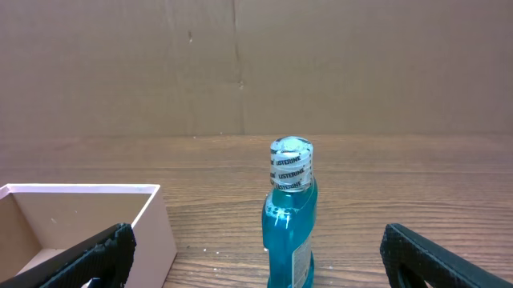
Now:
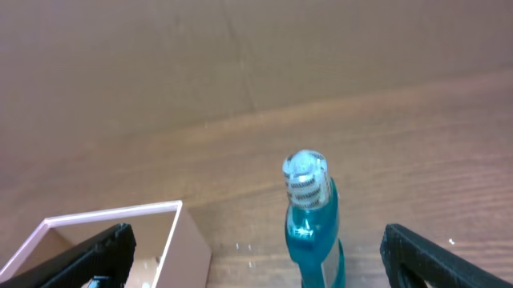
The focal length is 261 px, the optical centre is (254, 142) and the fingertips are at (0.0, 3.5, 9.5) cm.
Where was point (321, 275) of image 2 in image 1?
[291, 271]
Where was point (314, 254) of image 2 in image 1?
[287, 242]
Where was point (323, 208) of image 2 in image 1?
[303, 193]
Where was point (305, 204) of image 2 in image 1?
[286, 185]
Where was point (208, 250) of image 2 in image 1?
[174, 247]
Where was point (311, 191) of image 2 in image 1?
[294, 171]
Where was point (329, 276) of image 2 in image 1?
[299, 275]
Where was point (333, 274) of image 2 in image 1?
[303, 276]
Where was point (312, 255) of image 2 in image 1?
[285, 243]
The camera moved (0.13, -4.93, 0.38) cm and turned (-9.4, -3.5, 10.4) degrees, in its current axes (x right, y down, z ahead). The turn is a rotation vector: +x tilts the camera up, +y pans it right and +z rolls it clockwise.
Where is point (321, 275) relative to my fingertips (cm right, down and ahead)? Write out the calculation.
In image 1: (291, 271)
Lens distortion: small
Without the rotation = (291, 271) rotated by (9.4, 3.5, -10.4) degrees = (323, 213)
Shift in y = 213 - 275 = -62 px
Pixels from centre = 213 - 142 = 71 px
Depth = (focal length * move down - pixels from centre * move ahead) / shift = (261 * (-4.93) - 71 * 0.38) / (-62) = (-1286.73 - 26.98) / (-62) = -1313.71 / (-62) = 21.2 cm
Right of the camera = (x - centre x) * depth / focal length = (321 - 254) * 21.2 / 261 = 5.4 cm
Down from the camera = (y - centre y) * depth / focal length = (275 - 142) * 21.2 / 261 = 10.8 cm
From the fingertips = (right, down, depth) - fingertips = (5.4, 10.8, 21.2) - (0.0, 3.5, 9.5) = (5.4, 7.3, 11.7) cm
Would closing now pinch that exact spot? no
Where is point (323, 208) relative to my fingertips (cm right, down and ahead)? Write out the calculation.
In image 1: (303, 193)
Lens distortion: small
Without the rotation = (303, 193) rotated by (9.4, 3.5, -10.4) degrees = (323, 139)
Shift in y = 139 - 208 = -69 px
Pixels from centre = 139 - 142 = -3 px
Depth = (focal length * move down - pixels from centre * move ahead) / shift = (261 * (-4.93) - (-3) * 0.38) / (-69) = (-1286.73 - (-1.14)) / (-69) = -1285.59 / (-69) = 18.6 cm
Right of the camera = (x - centre x) * depth / focal length = (323 - 254) * 18.6 / 261 = 4.9 cm
Down from the camera = (y - centre y) * depth / focal length = (208 - 142) * 18.6 / 261 = 4.7 cm
From the fingertips = (right, down, depth) - fingertips = (4.9, 4.7, 18.6) - (0.0, 3.5, 9.5) = (4.9, 1.2, 9.1) cm
Would closing now pinch that exact spot? no
